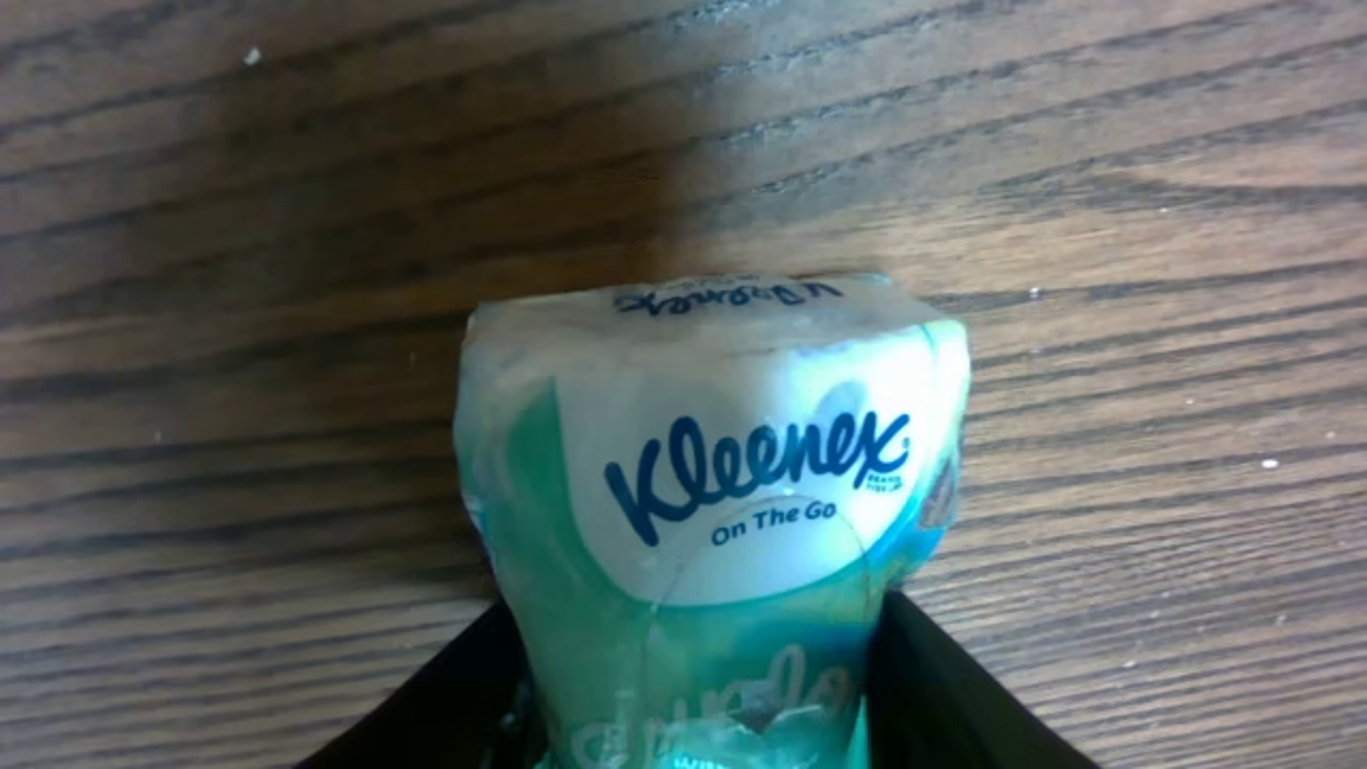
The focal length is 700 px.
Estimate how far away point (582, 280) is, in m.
0.085
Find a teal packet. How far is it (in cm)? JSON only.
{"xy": [710, 419], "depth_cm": 6.2}
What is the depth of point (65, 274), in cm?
7.8
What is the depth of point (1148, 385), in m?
0.101
